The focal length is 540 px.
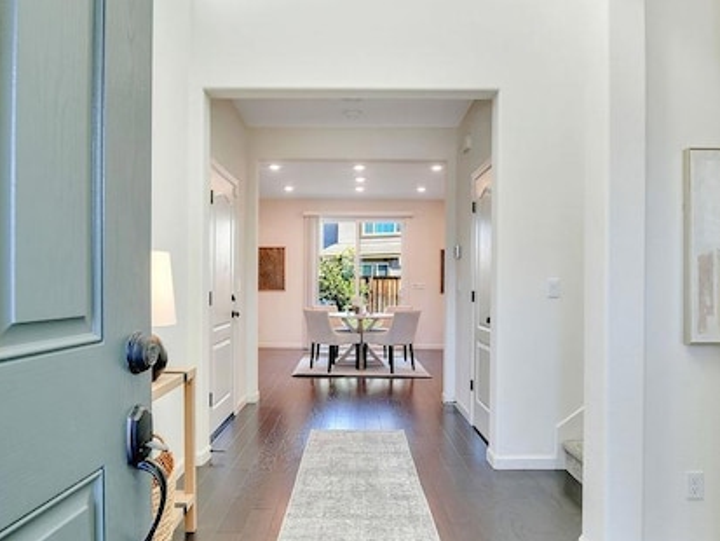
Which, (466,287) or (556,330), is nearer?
(556,330)

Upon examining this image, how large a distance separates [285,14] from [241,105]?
1.42 meters

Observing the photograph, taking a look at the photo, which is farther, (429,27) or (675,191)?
(429,27)

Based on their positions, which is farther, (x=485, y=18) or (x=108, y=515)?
(x=485, y=18)

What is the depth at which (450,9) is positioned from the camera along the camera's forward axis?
3556 mm

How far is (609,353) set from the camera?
2.27 m

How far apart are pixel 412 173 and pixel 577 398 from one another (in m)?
4.68

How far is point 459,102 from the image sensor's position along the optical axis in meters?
4.72

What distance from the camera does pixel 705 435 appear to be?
2334 mm

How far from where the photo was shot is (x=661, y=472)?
233 cm

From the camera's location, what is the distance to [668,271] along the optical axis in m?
2.35

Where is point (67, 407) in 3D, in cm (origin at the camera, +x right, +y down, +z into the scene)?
(-38, 18, 69)

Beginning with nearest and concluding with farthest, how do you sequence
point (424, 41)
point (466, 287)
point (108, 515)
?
point (108, 515) → point (424, 41) → point (466, 287)

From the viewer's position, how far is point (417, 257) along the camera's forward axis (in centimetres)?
1009

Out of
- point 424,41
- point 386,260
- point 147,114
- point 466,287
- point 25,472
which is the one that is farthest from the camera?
point 386,260

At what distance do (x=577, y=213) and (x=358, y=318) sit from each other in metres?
4.35

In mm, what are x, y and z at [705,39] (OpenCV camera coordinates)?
(1480, -988, 2374)

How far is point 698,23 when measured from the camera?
2373mm

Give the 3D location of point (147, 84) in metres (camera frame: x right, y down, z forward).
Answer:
(-0.37, -0.32, 0.94)

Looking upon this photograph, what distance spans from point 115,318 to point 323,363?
289 inches

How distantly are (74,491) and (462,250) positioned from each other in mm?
4717

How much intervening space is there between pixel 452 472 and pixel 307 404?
2209mm

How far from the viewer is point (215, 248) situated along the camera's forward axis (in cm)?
415
